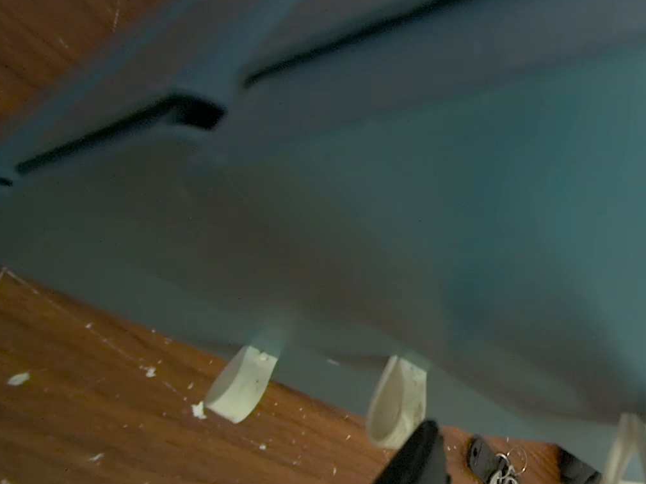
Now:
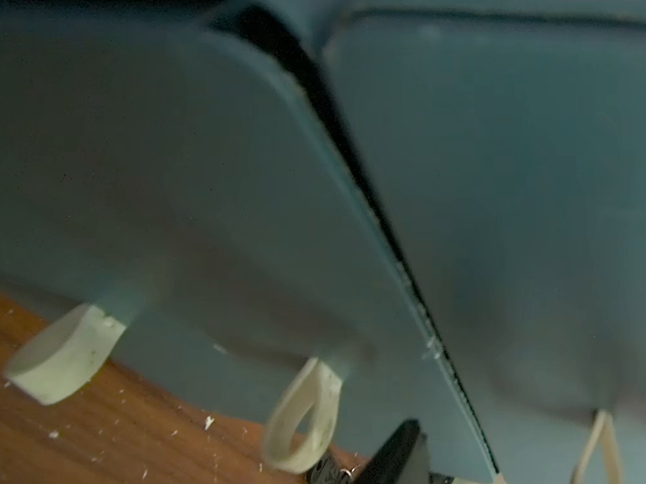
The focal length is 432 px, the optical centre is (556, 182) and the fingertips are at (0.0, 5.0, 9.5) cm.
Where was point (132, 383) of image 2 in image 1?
[307, 402]
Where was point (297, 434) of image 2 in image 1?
[396, 418]
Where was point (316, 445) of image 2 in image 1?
[409, 425]
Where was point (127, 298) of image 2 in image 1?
[272, 338]
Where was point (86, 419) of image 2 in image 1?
[281, 433]
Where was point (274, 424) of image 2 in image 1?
[373, 412]
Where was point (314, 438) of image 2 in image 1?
[405, 419]
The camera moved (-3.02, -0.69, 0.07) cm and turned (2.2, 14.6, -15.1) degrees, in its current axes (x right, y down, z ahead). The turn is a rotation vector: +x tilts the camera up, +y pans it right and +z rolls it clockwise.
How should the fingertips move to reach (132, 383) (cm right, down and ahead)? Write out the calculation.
Same point in image 1: (307, 402)
Lens distortion: small, but non-square pixels can throw off triangulation
Depth by eye ≈ 17.5 cm
Right of the camera ≈ -17.3 cm
Down from the camera ≈ 7.6 cm
From the fingertips = (right, down, depth) - fingertips = (-17.3, 7.6, 17.5) - (0.0, 5.0, 9.5) = (-17.3, 2.6, 8.0) cm
Between the fingers? no
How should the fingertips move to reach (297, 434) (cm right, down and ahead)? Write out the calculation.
Same point in image 1: (396, 418)
Lens distortion: small
Without the rotation = (396, 418) rotated by (-2.2, -14.6, 15.1) degrees = (176, 406)
Shift in x = 176 - 297 = -121 px
Pixels from centre = 176 - 556 = -380 px
Depth = (focal length × move right - pixels from centre × move ahead) / shift = (432 × (-3.02) - (-380) × 0.07) / (-121) = (-1304.64 - (-26.6)) / (-121) = -1278.04 / (-121) = 10.6 cm
Right of the camera ≈ -6.4 cm
Down from the camera ≈ 5.8 cm
From the fingertips = (right, down, depth) - fingertips = (-6.4, 5.8, 10.6) - (0.0, 5.0, 9.5) = (-6.4, 0.8, 1.1) cm
Between the fingers? no
